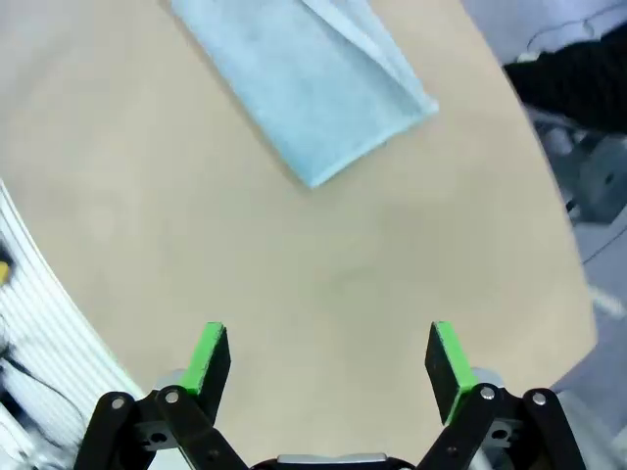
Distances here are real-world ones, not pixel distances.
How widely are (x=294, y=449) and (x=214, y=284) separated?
0.874 feet

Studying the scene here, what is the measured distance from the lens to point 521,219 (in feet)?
1.250

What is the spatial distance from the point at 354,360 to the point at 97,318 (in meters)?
0.328

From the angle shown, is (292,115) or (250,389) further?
(250,389)

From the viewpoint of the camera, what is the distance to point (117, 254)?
369mm

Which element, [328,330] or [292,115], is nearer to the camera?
[292,115]

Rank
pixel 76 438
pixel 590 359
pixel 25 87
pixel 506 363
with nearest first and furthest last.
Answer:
pixel 25 87
pixel 506 363
pixel 76 438
pixel 590 359

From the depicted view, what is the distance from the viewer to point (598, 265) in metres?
1.395

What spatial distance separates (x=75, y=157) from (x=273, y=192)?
0.789ft

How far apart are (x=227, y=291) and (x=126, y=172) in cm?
17.4

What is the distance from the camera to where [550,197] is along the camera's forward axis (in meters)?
0.377

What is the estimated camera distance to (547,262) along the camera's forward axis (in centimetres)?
39.7

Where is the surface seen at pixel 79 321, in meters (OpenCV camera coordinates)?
(-0.429, 0.141, 0.539)

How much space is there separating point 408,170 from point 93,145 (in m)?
0.351

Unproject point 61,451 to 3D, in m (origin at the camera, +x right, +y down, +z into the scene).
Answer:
(-0.641, 0.525, 0.616)

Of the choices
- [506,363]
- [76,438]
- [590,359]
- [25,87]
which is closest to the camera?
[25,87]

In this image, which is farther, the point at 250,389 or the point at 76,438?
the point at 76,438

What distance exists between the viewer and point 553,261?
0.397 meters

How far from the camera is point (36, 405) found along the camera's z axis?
58.9 cm

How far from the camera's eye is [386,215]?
37.2 centimetres

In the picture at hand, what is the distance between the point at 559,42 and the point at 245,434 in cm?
180.3

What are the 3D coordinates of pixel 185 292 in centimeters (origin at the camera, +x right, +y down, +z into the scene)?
(-14.7, 5.5, 38.3)

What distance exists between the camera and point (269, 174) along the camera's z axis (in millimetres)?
356
